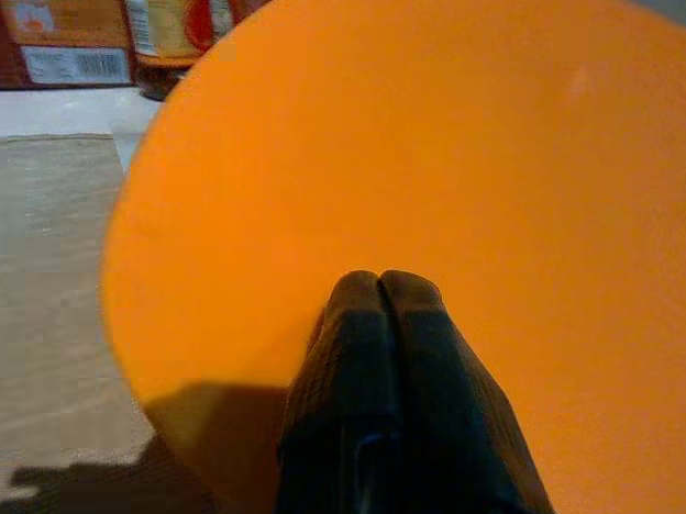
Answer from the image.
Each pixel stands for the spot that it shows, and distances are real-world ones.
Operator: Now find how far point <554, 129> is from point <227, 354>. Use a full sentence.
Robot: The 3D distance between point <227, 354> and point <554, 129> comes to 11.5 cm.
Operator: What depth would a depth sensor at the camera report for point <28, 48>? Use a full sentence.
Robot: By my estimate, point <28, 48> is 30.9 cm from the camera.
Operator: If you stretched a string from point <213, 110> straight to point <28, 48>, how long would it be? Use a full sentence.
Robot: Going straight from point <213, 110> to point <28, 48> covers 28.6 cm.
